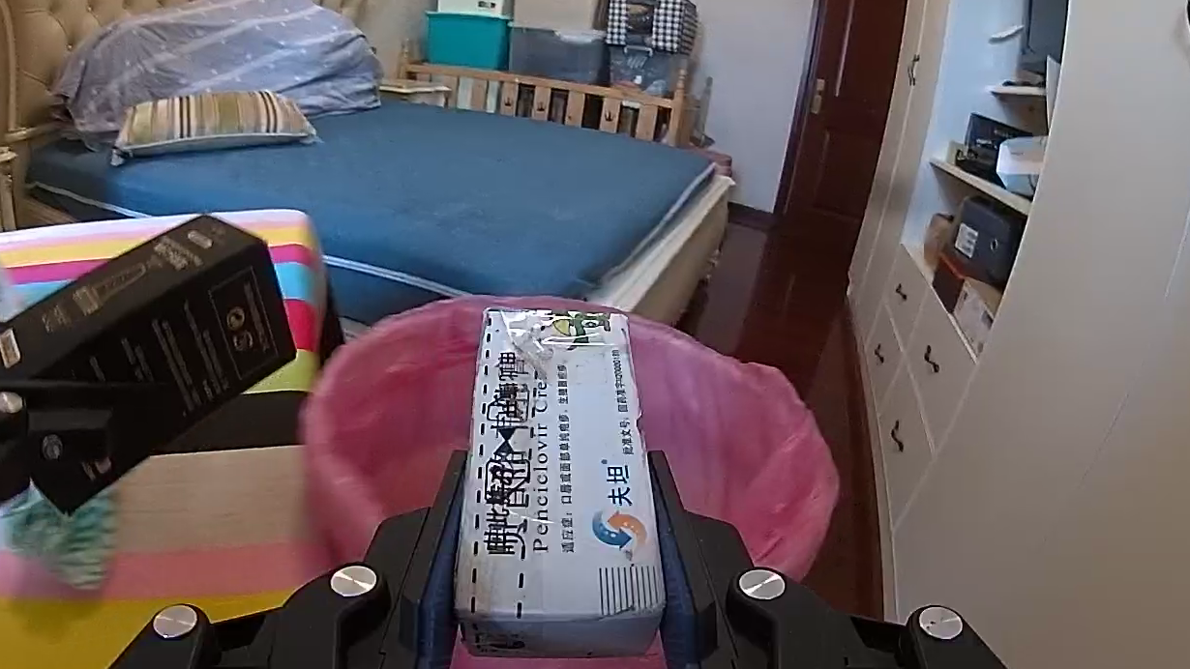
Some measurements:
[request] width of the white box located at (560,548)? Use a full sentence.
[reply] To grasp the white box located at (560,548), the gripper must open about 33 millimetres.
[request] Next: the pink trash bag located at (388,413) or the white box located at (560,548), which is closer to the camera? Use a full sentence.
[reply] Checking the pink trash bag located at (388,413) against the white box located at (560,548), the one with less depth is the white box.
